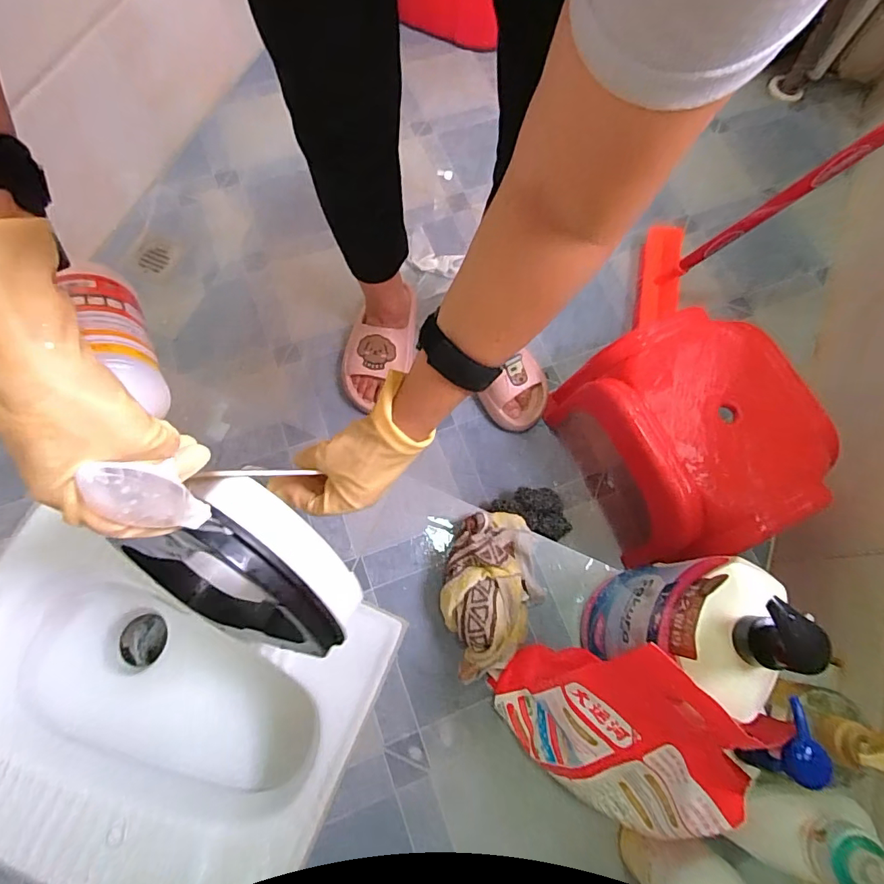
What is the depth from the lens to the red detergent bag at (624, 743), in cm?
44.1
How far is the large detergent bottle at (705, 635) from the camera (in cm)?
45.2
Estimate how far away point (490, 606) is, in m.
0.534
